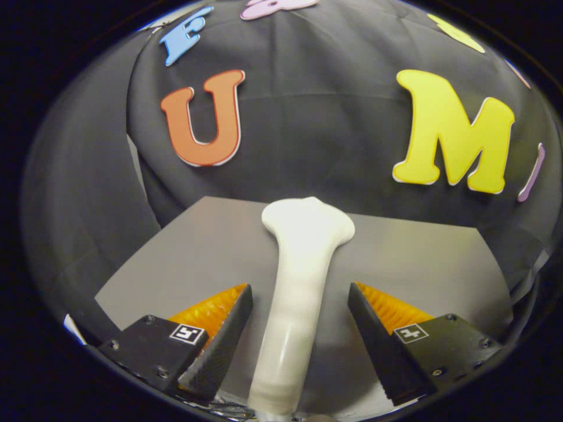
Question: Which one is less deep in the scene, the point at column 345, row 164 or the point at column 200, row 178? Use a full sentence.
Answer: Looking at the point at column 345, row 164 and the point at column 200, row 178, what sits nearer the lens is the point at column 345, row 164.

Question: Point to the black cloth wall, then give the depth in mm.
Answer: column 321, row 129, 331 millimetres

